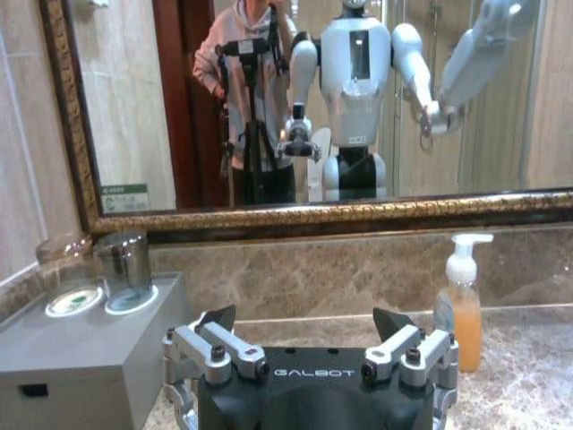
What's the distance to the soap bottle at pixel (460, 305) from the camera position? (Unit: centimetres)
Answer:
approximately 43 centimetres
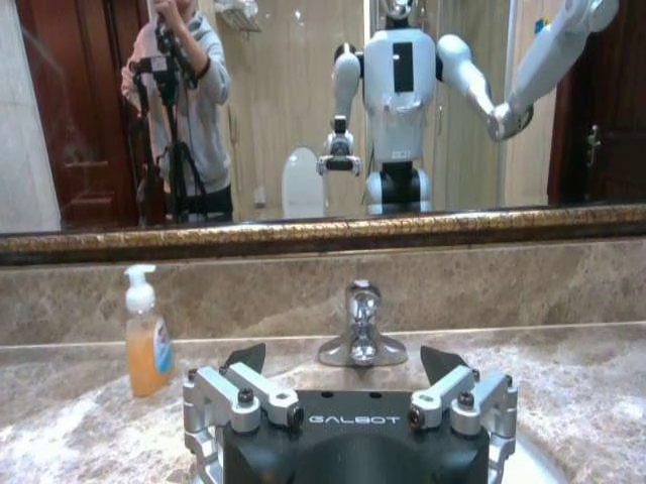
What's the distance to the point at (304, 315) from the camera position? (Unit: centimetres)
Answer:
approximately 61 centimetres
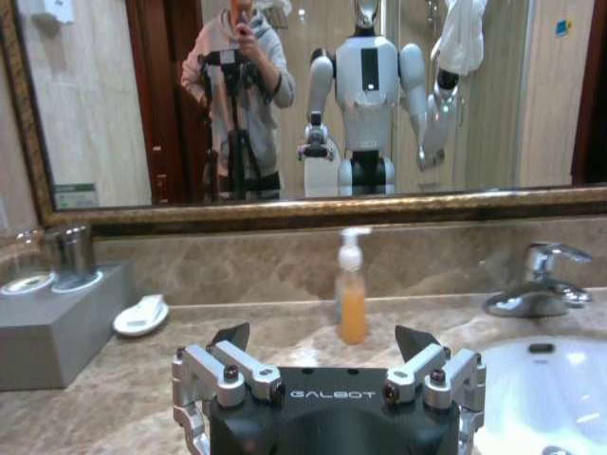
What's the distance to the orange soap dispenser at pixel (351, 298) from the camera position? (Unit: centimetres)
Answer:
approximately 54 centimetres
